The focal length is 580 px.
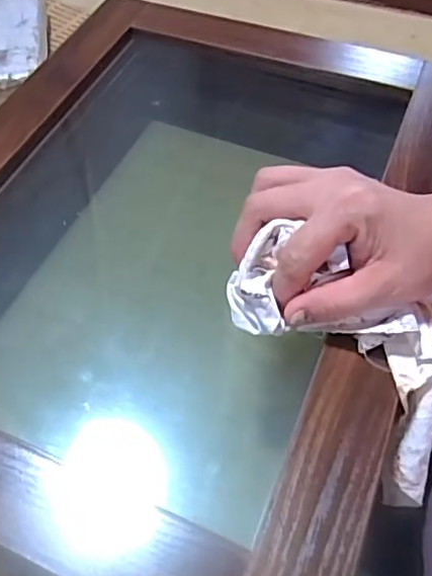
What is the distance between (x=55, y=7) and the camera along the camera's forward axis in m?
0.78

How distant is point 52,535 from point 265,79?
41.4cm

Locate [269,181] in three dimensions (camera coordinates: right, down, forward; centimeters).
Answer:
(3.0, -6.4, 34.8)

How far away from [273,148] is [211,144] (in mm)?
62

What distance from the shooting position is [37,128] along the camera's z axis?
0.43m

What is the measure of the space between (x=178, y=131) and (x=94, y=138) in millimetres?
118

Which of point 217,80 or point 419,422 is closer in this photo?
point 419,422

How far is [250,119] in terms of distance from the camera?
0.56 meters

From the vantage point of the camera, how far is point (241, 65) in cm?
52.0

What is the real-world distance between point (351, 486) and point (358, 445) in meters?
0.02

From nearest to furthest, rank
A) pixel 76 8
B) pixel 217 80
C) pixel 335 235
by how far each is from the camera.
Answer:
pixel 335 235
pixel 217 80
pixel 76 8

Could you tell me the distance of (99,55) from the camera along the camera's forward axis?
1.655ft

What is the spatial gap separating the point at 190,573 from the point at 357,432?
109 mm

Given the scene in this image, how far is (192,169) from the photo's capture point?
22.32 inches

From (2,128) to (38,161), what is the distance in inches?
1.48

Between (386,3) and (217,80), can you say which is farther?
(386,3)

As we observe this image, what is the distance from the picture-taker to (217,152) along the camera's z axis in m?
0.59

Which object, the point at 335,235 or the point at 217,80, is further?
the point at 217,80

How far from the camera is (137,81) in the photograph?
52.4cm

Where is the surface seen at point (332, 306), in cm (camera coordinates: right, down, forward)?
(6.1, 0.9, 32.0)

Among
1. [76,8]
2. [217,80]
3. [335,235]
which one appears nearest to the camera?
[335,235]

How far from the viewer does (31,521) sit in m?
0.28

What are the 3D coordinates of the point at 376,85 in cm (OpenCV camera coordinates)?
(13.0, -16.8, 49.1)
